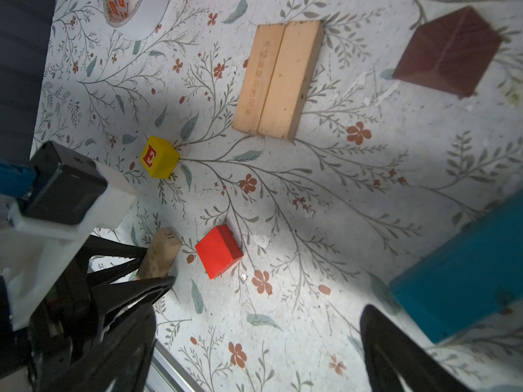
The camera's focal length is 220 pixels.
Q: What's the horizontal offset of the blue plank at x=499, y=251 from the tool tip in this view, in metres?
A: 0.112 metres to the right
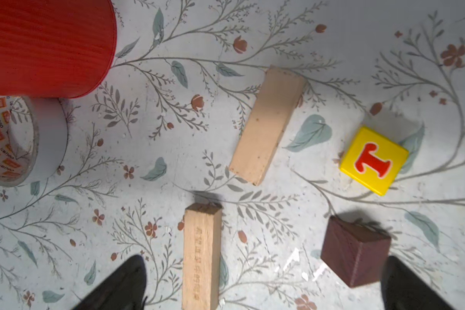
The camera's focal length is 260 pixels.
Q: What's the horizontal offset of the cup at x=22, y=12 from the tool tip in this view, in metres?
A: 0.146 metres to the left
